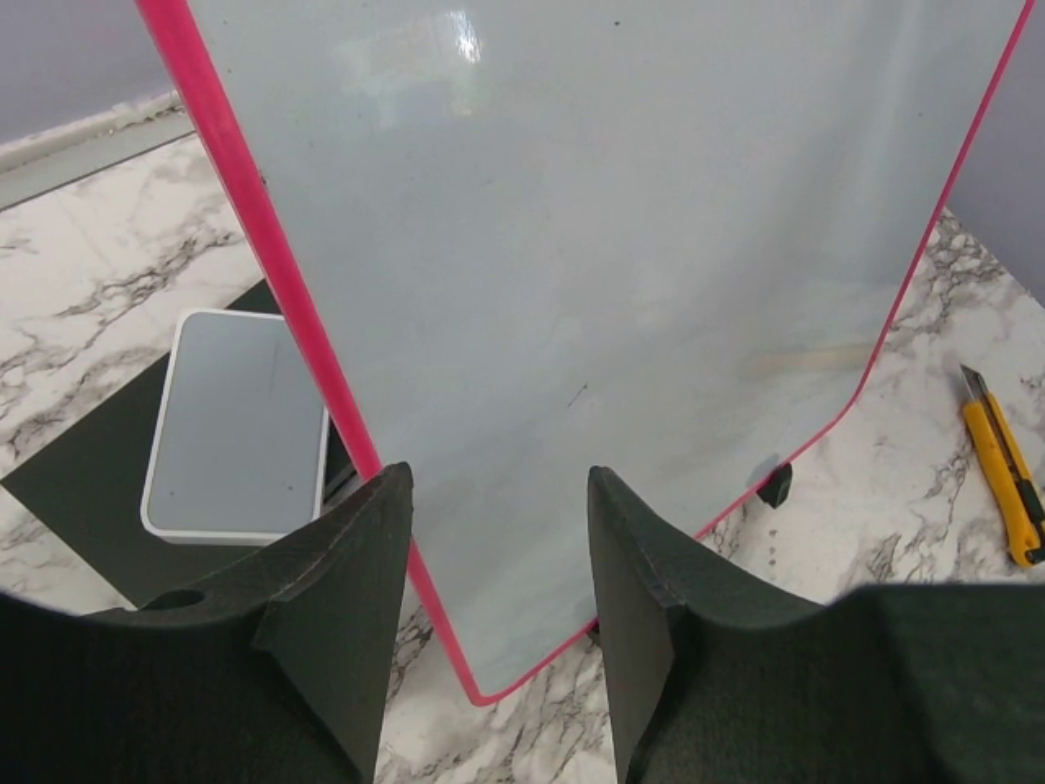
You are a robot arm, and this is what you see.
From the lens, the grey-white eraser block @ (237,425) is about 28 cm away.
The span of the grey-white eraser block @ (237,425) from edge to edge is 7 cm.
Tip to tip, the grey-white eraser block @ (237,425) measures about 10 cm.
